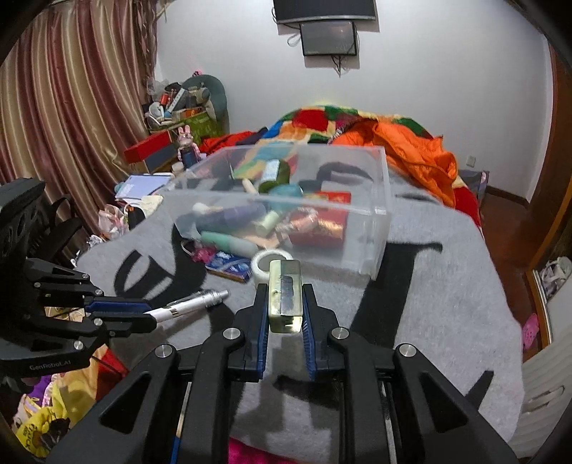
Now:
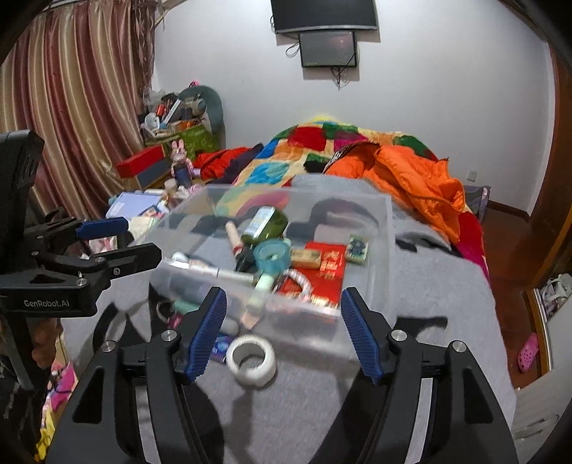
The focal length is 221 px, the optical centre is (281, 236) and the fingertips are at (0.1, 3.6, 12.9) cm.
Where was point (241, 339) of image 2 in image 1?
[264, 252]
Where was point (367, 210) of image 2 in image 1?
[366, 172]
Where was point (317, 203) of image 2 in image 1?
[322, 166]
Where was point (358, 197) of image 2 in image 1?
[357, 156]
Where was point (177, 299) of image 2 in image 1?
[201, 233]
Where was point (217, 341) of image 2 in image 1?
[237, 263]
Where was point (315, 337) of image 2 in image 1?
[327, 258]
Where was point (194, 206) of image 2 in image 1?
[211, 166]
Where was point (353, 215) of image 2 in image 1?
[354, 174]
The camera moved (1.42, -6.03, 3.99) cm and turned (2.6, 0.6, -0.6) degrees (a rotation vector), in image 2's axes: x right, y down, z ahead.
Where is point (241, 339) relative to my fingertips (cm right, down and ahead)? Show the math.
Match in image 1: (264, 252)
Lens distortion: too large to triangulate
Depth by eye: about 16.4 cm
Right of the camera: about -3.2 cm
Down from the camera: about 8.4 cm
From the fingertips = (right, down, depth) - fingertips = (-3.2, 8.4, 16.4) - (0.1, 3.6, 12.9) = (-3.3, 4.8, 3.5) cm
Would the fingertips close on that exact spot? no
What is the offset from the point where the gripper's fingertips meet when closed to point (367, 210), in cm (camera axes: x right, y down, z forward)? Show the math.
Match in image 1: (366, 172)
Lens distortion: too large to triangulate
Depth by eye: about 24.2 cm
Right of the camera: about 10.0 cm
Down from the camera: about -3.1 cm
From the fingertips = (right, down, depth) - fingertips = (10.0, -3.1, 24.2) - (0.1, 3.6, 12.9) = (9.9, -6.7, 11.3) cm
Would the fingertips close on that exact spot? no
